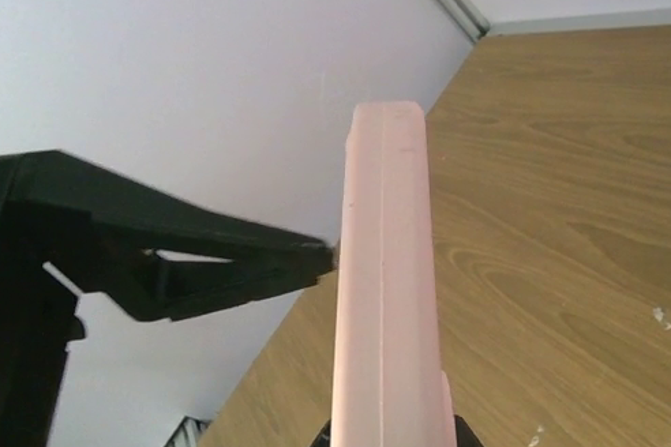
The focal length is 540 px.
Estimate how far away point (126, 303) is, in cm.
16.5
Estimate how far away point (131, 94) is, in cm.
62.8
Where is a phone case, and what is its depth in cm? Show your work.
Location: (383, 342)
Edges: (334, 344), (438, 344)
Span in pixels = 438 − 334 = 104 px
Real span ≈ 1.2 cm
Depth = focal length × real span / span in pixels = 540 × 1.2 / 104 = 6.2 cm
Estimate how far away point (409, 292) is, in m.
0.063
